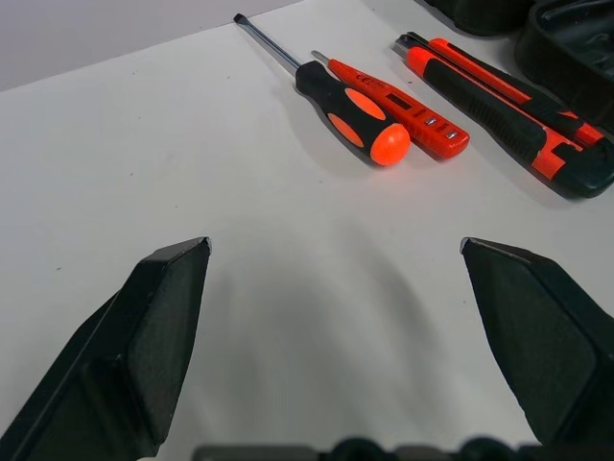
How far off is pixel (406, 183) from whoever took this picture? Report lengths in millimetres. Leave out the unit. 182
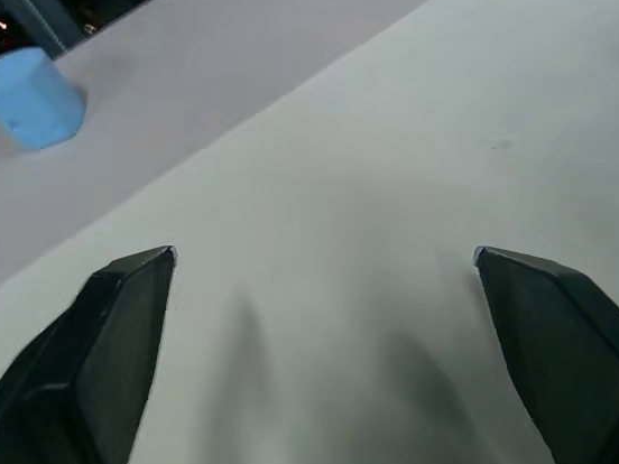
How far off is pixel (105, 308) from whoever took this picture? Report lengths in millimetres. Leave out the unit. 68
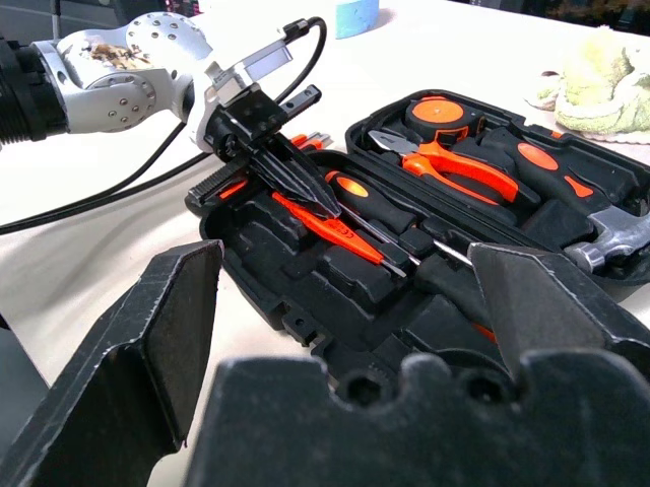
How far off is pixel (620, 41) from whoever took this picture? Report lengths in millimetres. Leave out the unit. 377
